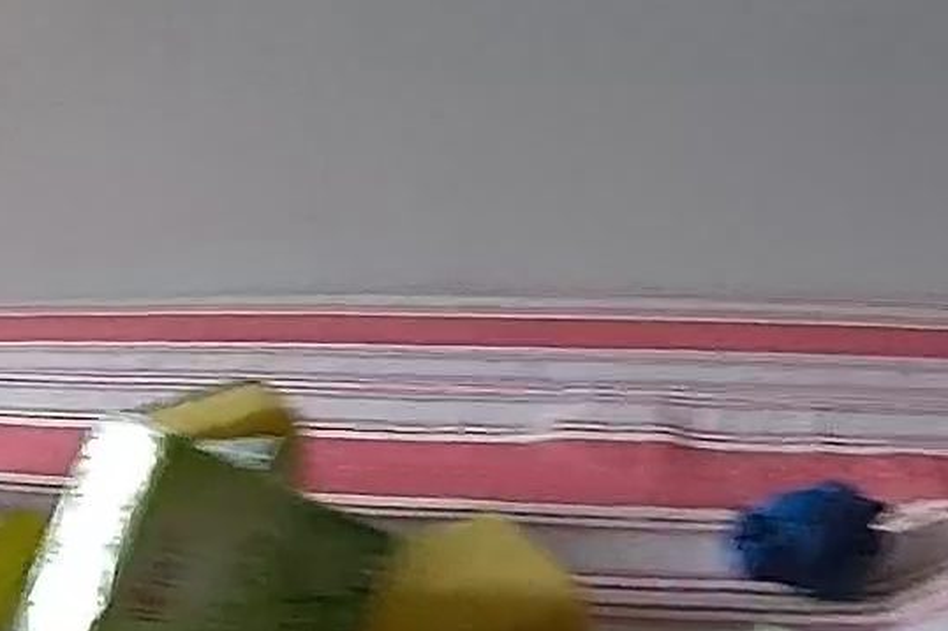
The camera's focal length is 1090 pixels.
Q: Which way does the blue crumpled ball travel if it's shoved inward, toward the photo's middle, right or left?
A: left
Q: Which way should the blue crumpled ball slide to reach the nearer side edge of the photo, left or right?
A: right
